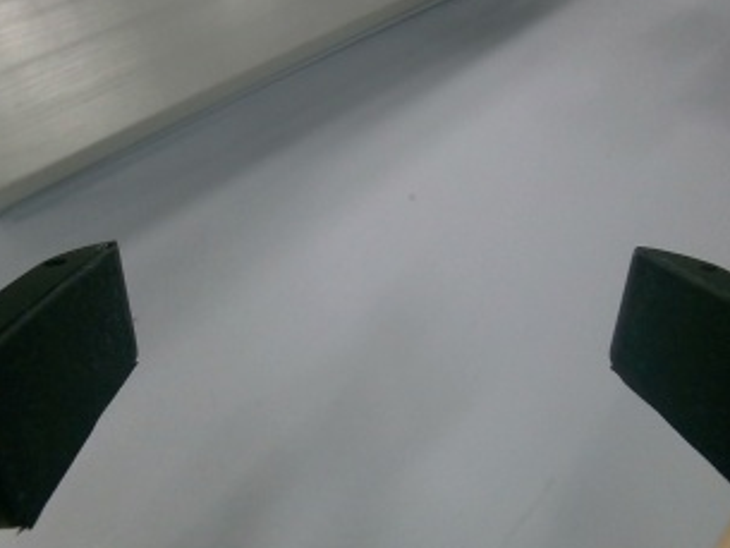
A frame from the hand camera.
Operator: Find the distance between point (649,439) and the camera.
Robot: roughly 17.8 centimetres
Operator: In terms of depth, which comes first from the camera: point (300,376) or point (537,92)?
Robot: point (300,376)
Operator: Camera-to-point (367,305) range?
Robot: roughly 19.4 centimetres
